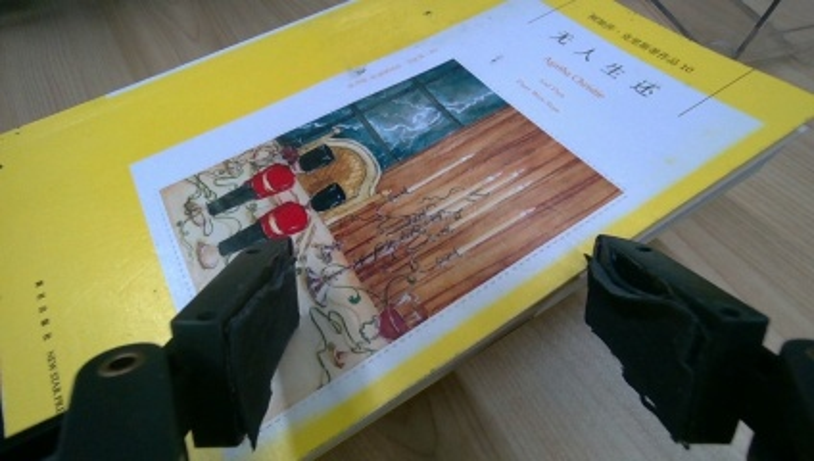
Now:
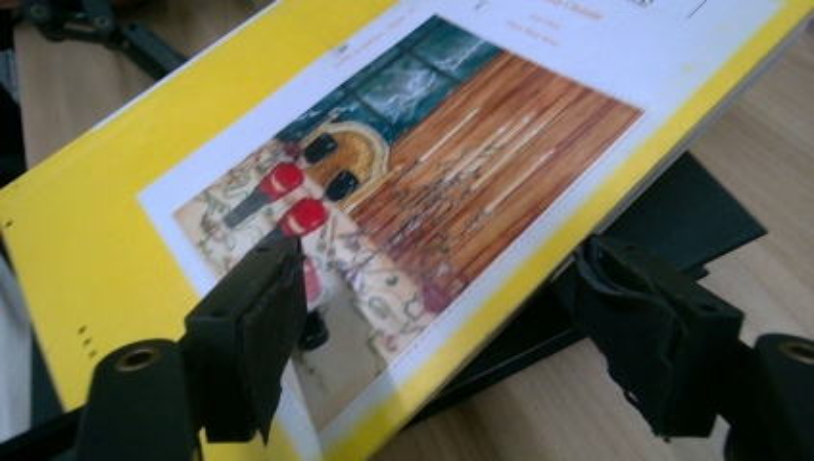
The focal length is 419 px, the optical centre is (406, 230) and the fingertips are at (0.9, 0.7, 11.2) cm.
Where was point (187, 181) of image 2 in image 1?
[181, 162]
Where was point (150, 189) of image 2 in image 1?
[145, 162]
